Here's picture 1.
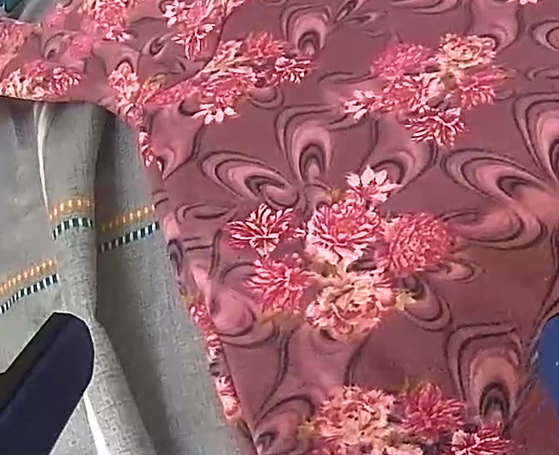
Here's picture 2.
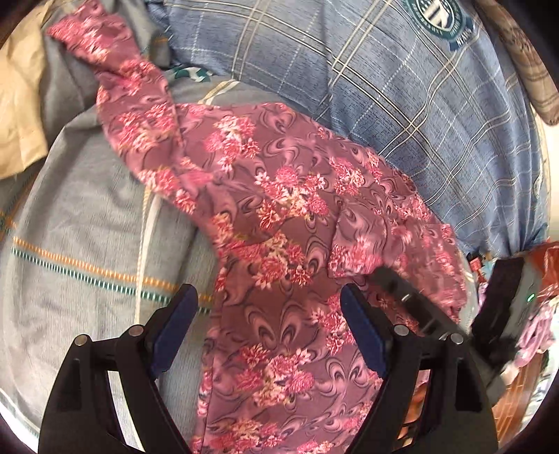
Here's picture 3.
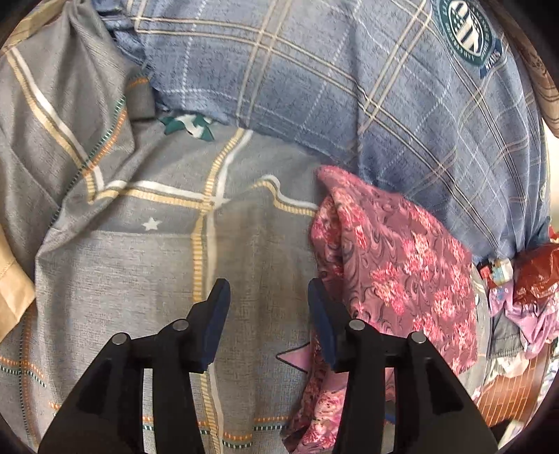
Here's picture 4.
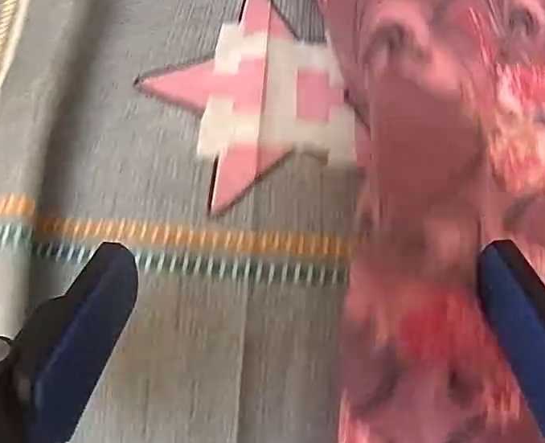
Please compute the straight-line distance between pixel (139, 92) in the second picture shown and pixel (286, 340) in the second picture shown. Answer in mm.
~270 mm
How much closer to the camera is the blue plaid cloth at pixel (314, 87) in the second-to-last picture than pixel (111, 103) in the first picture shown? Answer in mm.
62 mm
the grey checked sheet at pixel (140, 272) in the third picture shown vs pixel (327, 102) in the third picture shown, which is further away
Pixel (327, 102) in the third picture shown
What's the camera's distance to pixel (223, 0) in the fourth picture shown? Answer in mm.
~200 mm
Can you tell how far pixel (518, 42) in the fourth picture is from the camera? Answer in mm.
~149 mm
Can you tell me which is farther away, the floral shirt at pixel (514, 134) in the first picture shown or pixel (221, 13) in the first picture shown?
Pixel (221, 13) in the first picture shown
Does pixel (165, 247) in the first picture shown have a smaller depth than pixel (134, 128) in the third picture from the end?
No
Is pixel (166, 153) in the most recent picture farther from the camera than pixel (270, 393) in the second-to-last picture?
Yes
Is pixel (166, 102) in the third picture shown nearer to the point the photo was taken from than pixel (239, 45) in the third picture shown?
No
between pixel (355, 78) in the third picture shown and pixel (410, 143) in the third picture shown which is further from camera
Pixel (410, 143) in the third picture shown
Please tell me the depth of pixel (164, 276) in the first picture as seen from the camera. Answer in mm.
~208 mm
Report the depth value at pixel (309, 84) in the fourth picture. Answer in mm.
~189 mm
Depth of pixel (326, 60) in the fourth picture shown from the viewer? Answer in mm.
~192 mm
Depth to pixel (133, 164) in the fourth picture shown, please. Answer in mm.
~177 mm
